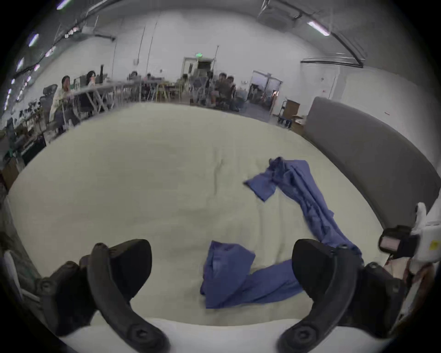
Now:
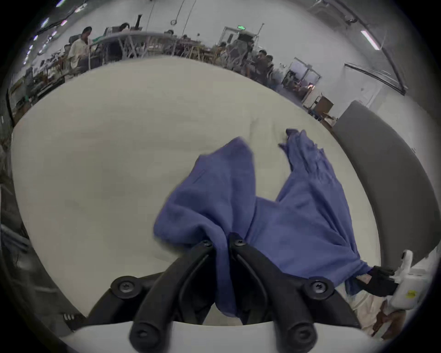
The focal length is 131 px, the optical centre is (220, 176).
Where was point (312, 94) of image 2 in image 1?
[277, 100]
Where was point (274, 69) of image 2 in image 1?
[237, 88]
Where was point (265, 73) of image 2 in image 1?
[229, 95]
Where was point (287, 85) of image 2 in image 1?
[253, 99]
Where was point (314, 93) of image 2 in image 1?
[279, 99]
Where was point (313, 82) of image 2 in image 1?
[276, 88]
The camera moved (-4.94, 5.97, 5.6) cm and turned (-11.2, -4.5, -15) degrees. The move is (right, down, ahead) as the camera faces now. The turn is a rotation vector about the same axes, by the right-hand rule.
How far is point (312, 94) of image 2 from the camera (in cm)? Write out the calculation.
Same point in image 1: (277, 100)
Lens distortion: too large to triangulate
Depth by eye ≈ 482.8 cm
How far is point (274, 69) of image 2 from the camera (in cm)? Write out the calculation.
Same point in image 1: (237, 88)
Lens distortion: too large to triangulate
Depth by eye ≈ 444.9 cm
